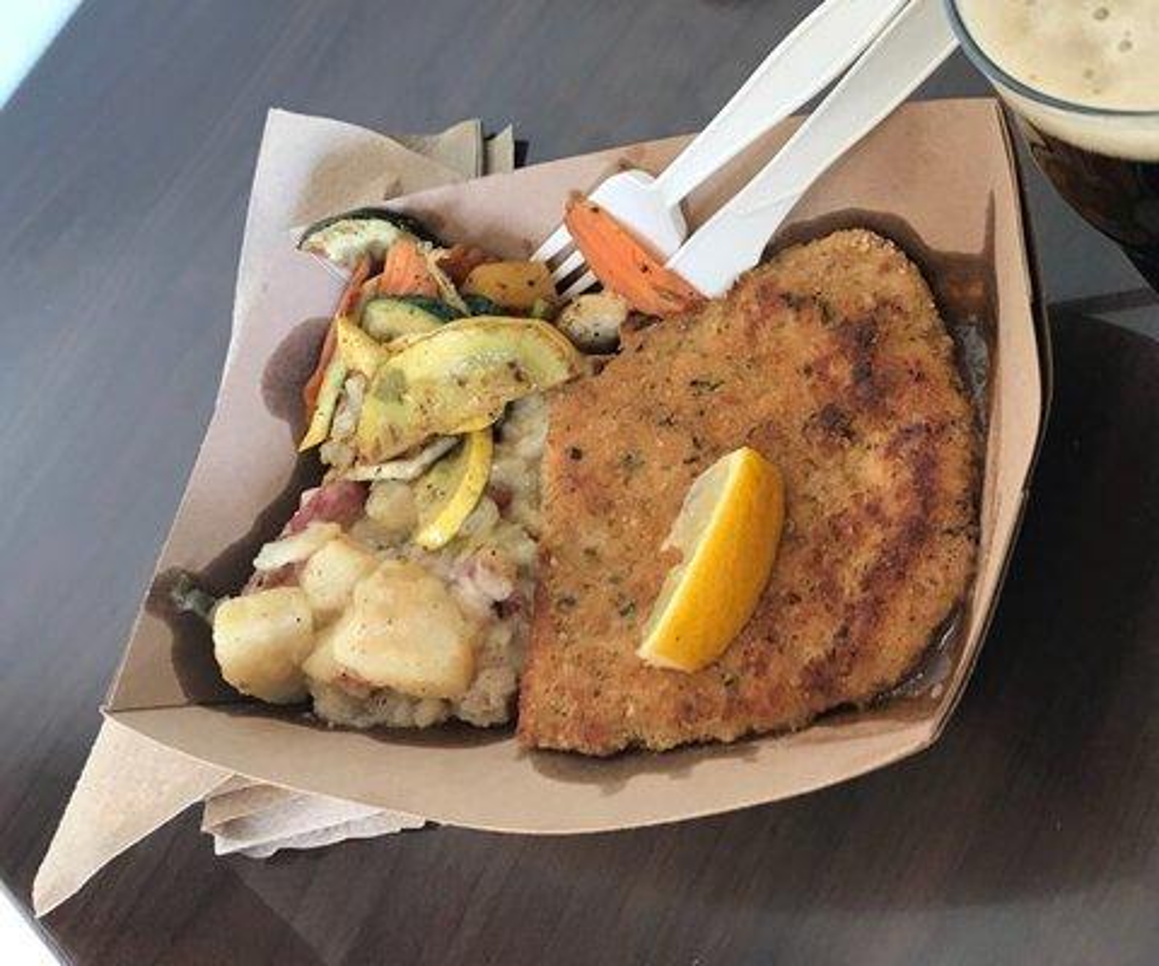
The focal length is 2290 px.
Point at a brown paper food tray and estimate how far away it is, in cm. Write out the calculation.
Pixel: (491, 774)
Endpoints: (114, 687), (1027, 281)
Span in the image = sqrt((1027 - 114)^2 + (687 - 281)^2) = 999 px
Actual span: about 24.9 cm
Depth = focal length * actual span / span in the image = 2290 * 24.9 / 999 = 57.1 cm
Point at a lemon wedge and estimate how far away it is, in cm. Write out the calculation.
Pixel: (715, 561)
Endpoints: (674, 670), (759, 455)
Span in the image = sqrt((759 - 674)^2 + (670 - 455)^2) = 231 px
Actual span: about 5.4 cm
Depth = focal length * actual span / span in the image = 2290 * 5.4 / 231 = 53.5 cm
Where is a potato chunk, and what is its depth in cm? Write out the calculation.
Pixel: (406, 633)
Endpoints: (356, 592), (469, 684)
Span in the image = sqrt((469 - 356)^2 + (684 - 592)^2) = 146 px
Actual span: about 3.7 cm
Depth = focal length * actual span / span in the image = 2290 * 3.7 / 146 = 58.0 cm
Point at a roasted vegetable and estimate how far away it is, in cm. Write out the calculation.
Pixel: (459, 380)
Endpoints: (356, 431), (563, 336)
Span in the image = sqrt((563 - 356)^2 + (431 - 336)^2) = 228 px
Actual span: about 6.2 cm
Depth = focal length * actual span / span in the image = 2290 * 6.2 / 228 = 62.3 cm
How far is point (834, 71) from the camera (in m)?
0.56
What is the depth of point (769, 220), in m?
0.59
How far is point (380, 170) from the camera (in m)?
0.68
